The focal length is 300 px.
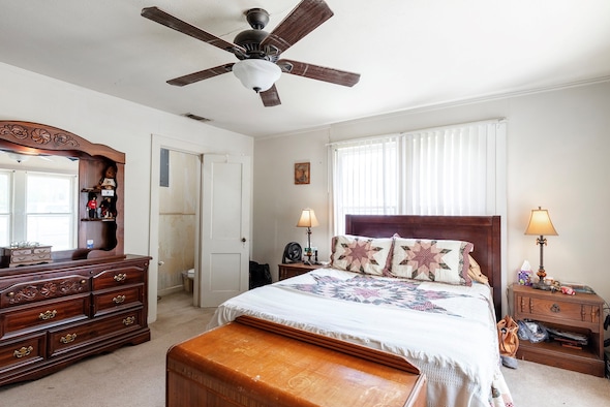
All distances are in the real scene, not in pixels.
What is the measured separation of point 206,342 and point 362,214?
2.71 meters

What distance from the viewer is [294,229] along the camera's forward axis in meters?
4.49

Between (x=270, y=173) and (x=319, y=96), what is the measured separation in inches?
74.7

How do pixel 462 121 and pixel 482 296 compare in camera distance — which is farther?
pixel 462 121

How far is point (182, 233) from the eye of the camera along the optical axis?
5002mm

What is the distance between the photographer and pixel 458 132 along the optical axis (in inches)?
129

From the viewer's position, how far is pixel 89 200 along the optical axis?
9.54 ft

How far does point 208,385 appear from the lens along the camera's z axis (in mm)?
1200

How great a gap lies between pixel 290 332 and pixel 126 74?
102 inches

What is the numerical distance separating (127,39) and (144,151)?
5.06 ft

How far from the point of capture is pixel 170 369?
52.6 inches

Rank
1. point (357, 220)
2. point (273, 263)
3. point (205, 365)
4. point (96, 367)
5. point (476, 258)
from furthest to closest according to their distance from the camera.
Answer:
1. point (273, 263)
2. point (357, 220)
3. point (476, 258)
4. point (96, 367)
5. point (205, 365)

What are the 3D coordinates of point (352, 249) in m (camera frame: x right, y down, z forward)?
(0.50, 0.49, 3.16)

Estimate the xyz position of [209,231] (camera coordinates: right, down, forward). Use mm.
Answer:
(-1342, 398, 4115)

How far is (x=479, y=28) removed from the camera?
1972 mm

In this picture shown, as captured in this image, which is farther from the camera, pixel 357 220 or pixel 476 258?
pixel 357 220

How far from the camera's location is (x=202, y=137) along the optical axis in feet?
13.5

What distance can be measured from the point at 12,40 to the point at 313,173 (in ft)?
10.7

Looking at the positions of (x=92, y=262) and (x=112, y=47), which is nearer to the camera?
(x=112, y=47)

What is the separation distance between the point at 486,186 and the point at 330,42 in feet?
7.20

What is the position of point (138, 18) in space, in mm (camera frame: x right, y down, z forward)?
(-1055, -1171, 1846)

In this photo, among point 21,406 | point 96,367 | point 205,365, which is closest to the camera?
point 205,365

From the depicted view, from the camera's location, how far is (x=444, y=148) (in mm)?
3334
